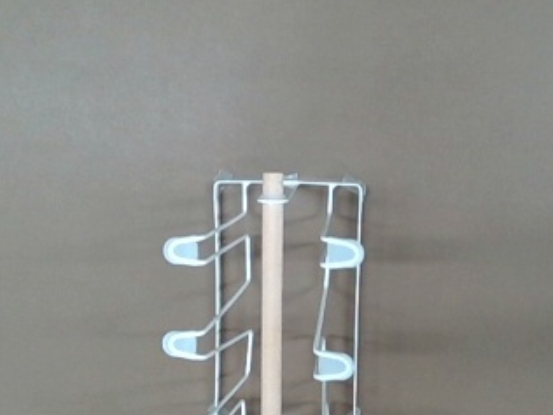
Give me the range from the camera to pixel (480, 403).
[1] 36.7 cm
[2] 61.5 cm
2
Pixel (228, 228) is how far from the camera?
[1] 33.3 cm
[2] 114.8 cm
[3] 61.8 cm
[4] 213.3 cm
3
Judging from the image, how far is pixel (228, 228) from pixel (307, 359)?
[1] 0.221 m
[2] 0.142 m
2
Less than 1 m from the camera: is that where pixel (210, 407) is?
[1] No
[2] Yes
2
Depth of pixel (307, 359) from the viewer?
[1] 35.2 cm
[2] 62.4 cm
2
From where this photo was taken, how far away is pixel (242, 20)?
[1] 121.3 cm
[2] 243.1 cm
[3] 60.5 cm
3
